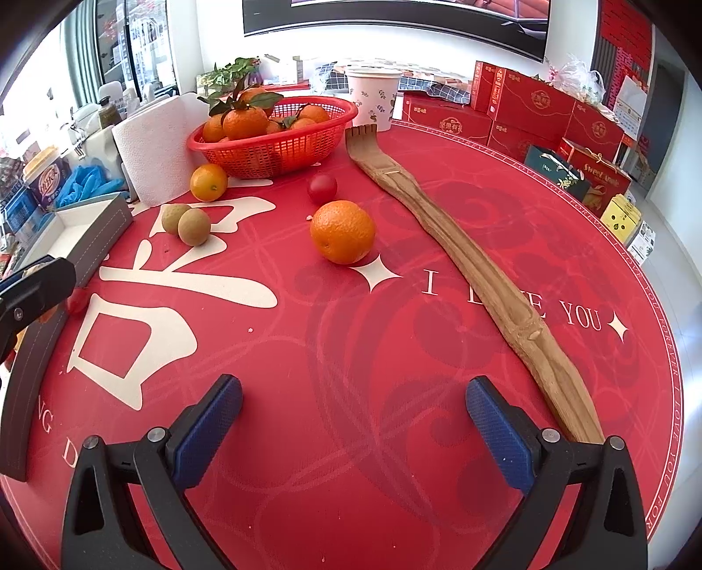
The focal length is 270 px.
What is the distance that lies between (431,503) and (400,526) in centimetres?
1.6

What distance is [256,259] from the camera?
0.16 metres

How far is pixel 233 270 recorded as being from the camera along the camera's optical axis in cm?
15.5

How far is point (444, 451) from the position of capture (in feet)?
0.32

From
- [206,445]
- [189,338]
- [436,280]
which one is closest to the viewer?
[206,445]

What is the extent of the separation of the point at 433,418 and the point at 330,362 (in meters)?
0.05

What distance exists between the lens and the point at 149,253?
0.17 m

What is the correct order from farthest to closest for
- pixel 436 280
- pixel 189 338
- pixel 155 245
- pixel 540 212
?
pixel 540 212 → pixel 155 245 → pixel 436 280 → pixel 189 338

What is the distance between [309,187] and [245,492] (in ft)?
0.63

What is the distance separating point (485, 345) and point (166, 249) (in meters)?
0.22

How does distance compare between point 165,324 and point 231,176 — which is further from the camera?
point 231,176

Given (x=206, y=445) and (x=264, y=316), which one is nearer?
(x=206, y=445)

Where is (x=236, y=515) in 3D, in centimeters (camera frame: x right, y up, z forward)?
(-4.9, -8.9, 7.7)

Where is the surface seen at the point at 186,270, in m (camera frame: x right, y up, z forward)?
(-0.112, 0.020, 0.155)

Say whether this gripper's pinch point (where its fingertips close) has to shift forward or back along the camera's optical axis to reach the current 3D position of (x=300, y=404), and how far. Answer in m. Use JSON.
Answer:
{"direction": "back", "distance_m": 0.020}

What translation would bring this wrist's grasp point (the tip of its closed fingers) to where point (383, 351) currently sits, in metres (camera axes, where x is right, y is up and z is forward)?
(0.013, 0.012, -0.004)

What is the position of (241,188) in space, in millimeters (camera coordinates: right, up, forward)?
(-101, 100, 213)

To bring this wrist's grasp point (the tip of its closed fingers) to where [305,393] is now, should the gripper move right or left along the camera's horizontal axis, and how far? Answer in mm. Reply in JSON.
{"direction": "left", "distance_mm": 22}

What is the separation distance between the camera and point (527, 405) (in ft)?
0.35

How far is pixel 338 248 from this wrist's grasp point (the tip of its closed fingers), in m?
0.06

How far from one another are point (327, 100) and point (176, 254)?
0.23m

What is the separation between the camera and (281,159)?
19.7 cm

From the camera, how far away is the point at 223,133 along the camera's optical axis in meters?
0.20

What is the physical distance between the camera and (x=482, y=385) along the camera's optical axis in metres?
0.10

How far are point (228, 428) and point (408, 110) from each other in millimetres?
1339

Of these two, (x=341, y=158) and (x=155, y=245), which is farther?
(x=341, y=158)

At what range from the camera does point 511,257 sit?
0.541 ft
